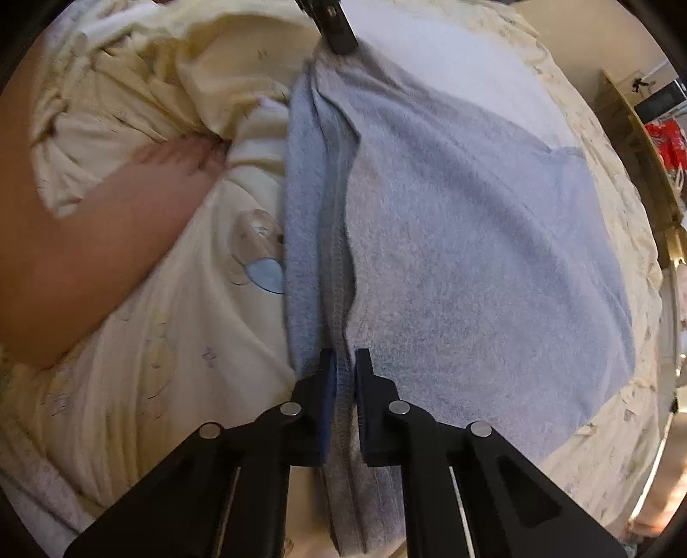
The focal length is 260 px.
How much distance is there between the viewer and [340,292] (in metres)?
0.122

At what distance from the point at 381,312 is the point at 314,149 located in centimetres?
10.8

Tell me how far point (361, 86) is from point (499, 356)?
218 mm

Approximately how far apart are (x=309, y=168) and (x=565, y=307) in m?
0.205

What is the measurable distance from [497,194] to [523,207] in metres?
0.029

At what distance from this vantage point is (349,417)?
102mm

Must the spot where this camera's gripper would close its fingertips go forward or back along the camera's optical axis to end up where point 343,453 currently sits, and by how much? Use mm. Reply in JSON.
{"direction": "back", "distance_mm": 33}

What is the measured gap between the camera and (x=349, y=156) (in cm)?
14.5

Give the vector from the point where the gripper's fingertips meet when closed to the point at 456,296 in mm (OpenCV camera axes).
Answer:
(58, -33, 1)

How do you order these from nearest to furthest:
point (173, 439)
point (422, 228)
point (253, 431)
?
point (253, 431)
point (173, 439)
point (422, 228)

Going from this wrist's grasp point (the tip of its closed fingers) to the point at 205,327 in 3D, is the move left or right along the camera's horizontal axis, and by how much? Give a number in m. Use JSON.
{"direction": "left", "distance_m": 0.065}

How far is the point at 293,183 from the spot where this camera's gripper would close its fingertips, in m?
0.101

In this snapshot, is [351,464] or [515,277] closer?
[351,464]

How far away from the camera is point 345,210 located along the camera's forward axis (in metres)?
0.131

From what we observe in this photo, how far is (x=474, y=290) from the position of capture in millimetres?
134

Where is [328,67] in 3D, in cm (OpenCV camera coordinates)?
(-1.2, -18.8, 16.3)

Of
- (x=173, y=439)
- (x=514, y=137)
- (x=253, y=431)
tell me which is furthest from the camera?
(x=514, y=137)

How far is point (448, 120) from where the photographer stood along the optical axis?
0.175 metres

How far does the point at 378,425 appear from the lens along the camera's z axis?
2.92 inches

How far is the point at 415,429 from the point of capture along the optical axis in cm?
6.7

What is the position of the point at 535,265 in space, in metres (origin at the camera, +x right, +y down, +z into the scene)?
(0.137, -0.018, 0.151)

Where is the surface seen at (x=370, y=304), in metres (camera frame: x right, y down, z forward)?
(0.012, 0.006, 0.120)

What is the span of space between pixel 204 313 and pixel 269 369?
4.1 centimetres

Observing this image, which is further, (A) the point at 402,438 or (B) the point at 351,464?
(B) the point at 351,464

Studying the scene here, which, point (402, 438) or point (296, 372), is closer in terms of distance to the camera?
point (402, 438)

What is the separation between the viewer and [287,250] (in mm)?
126

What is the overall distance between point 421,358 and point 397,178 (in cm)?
10.3
